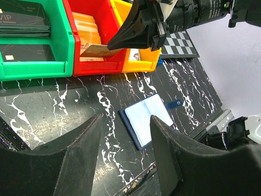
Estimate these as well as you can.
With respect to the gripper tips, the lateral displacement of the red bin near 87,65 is 7.7 cm left.
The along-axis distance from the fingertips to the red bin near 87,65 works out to 17.1 cm.
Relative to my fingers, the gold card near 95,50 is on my left.
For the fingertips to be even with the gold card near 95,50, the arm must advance 19.7 cm.
